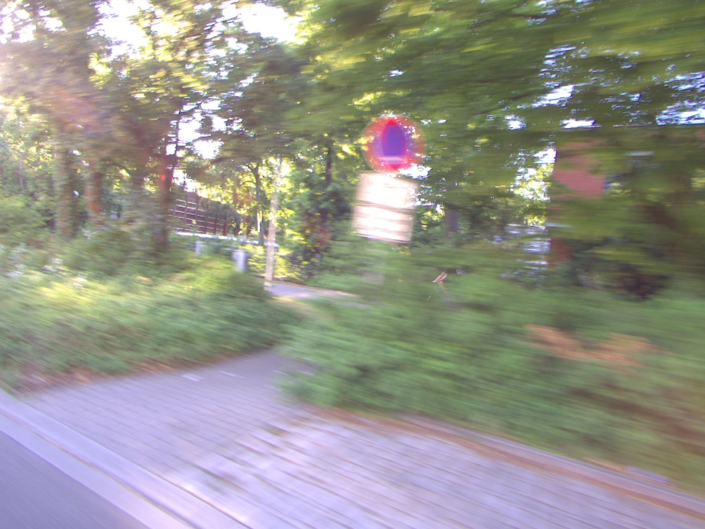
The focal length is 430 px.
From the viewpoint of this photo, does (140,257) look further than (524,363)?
Yes

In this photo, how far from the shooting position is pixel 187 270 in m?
9.19

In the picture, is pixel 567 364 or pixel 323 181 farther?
pixel 323 181

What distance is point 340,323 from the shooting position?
476cm

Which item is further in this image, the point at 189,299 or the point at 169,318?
the point at 189,299

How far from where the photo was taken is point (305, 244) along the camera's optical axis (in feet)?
66.4

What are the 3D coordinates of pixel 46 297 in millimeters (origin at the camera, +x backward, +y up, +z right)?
(-5817, -420, -4013)

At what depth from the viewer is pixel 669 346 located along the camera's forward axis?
406 cm

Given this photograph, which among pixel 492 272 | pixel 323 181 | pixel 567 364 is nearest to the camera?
pixel 567 364

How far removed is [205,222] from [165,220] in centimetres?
6089

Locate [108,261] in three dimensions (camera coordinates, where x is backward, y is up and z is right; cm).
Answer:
(-874, 5, -482)

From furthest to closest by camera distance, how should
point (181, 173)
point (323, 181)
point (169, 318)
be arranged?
point (323, 181), point (181, 173), point (169, 318)

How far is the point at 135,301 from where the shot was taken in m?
6.13

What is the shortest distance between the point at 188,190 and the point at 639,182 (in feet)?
26.4

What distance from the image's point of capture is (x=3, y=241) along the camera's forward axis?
35.3ft

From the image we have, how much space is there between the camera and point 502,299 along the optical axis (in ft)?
15.2

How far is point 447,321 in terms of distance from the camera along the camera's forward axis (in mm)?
4321

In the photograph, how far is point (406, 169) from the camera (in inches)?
188

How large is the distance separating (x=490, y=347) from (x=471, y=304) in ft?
2.73

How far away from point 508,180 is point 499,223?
13409 millimetres

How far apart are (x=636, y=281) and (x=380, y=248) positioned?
620 inches

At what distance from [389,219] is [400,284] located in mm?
694

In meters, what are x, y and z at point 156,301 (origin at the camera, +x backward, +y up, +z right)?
(-6.65, -0.54, -2.96)
